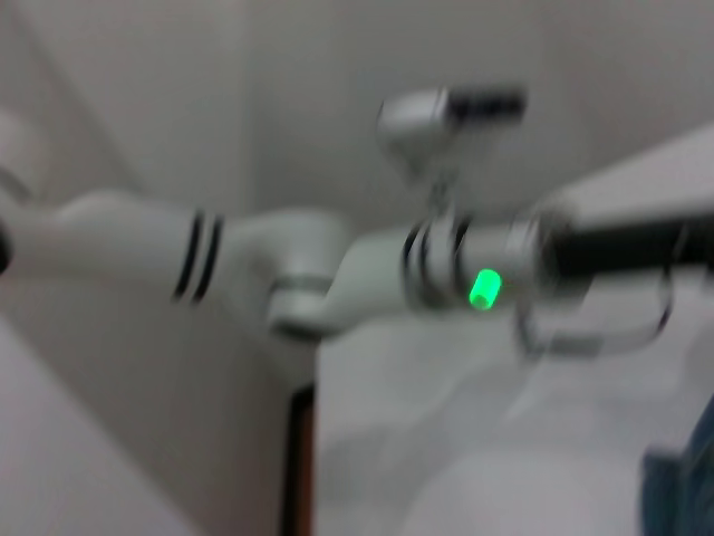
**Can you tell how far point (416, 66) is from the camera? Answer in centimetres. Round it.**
140 centimetres

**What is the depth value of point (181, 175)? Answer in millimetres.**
1499 millimetres

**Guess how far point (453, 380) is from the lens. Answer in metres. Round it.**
0.54 metres

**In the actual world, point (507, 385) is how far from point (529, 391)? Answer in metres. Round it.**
0.02 metres

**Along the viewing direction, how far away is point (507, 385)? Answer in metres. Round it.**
0.50 metres

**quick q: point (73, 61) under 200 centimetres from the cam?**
yes

